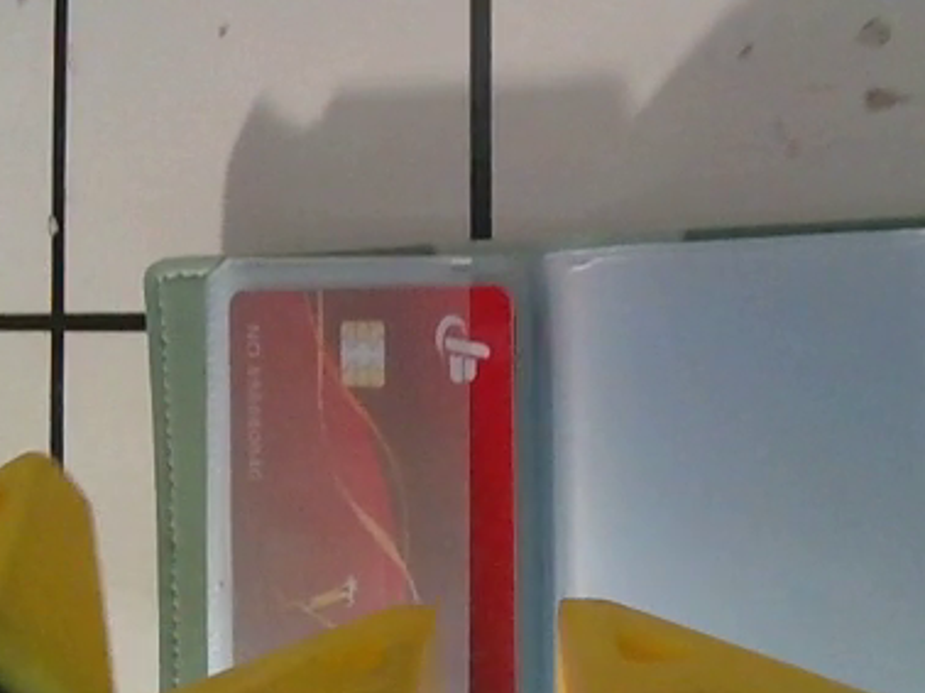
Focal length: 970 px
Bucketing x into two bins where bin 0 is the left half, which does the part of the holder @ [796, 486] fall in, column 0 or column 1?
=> column 1
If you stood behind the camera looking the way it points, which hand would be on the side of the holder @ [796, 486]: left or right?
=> right
